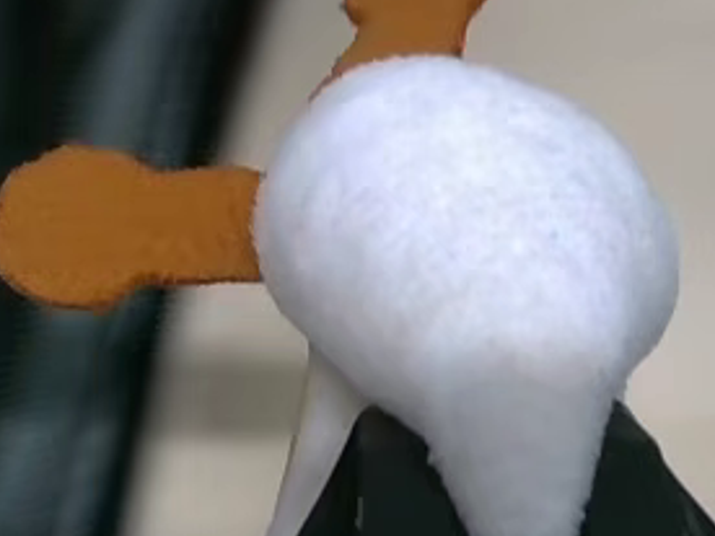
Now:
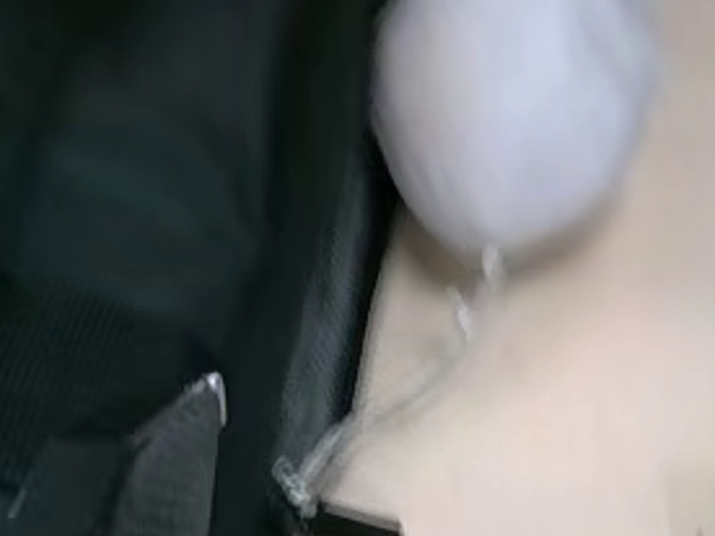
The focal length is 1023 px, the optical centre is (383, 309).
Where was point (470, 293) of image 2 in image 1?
hidden
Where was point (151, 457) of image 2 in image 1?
on the gripper
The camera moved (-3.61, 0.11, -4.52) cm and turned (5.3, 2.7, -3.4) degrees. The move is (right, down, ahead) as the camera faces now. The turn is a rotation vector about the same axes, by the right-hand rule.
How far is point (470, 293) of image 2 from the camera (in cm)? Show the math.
Same point in image 1: hidden, so can't triangulate
Depth by eye: about 20.0 cm
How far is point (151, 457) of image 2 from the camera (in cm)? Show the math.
Same point in image 1: it moves with the camera, so can't triangulate
Depth by eye: about 7.7 cm
